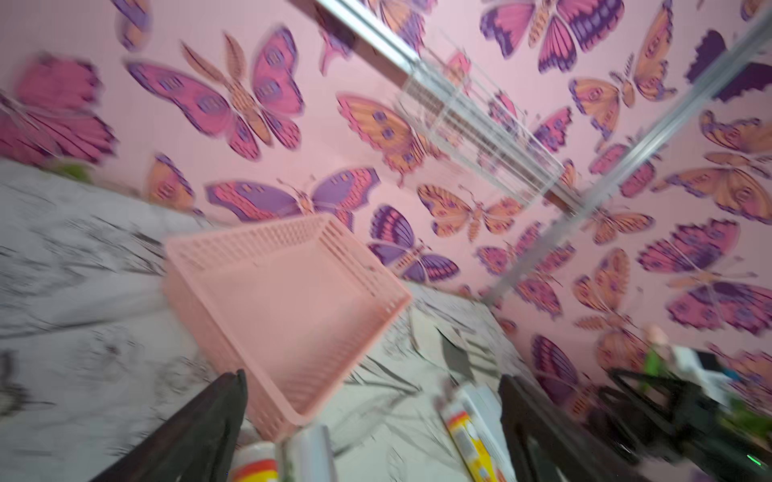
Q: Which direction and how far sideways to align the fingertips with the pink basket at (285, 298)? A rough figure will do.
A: left: 15 cm
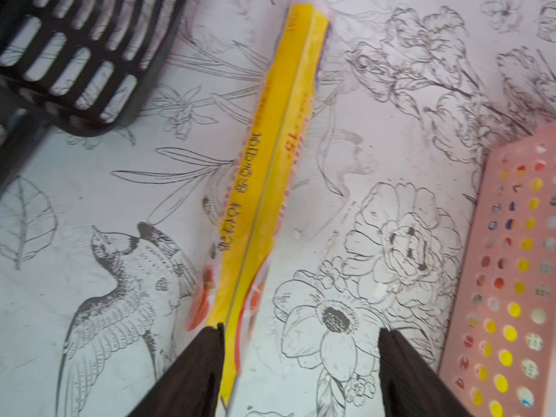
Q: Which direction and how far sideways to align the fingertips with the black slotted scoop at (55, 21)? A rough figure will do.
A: left: 16 cm
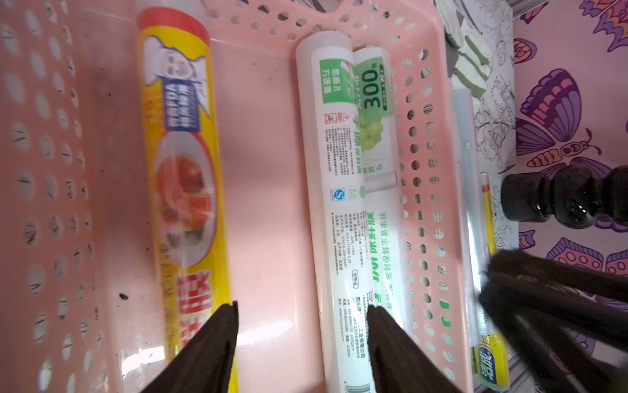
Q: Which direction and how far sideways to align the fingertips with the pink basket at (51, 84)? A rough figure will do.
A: left: 11 cm
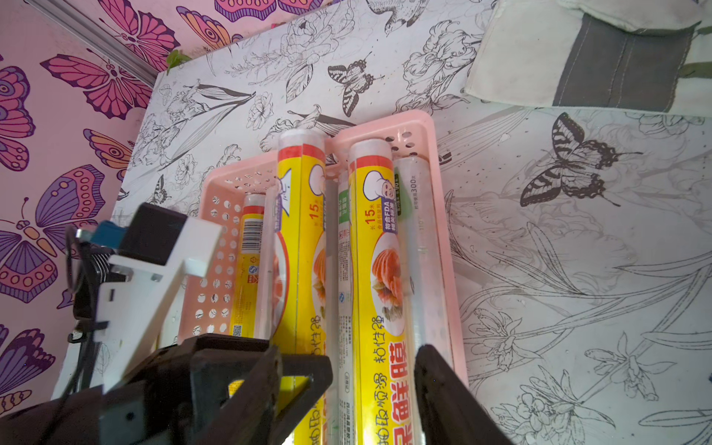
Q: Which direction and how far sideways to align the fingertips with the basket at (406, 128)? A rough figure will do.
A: right: 5 cm
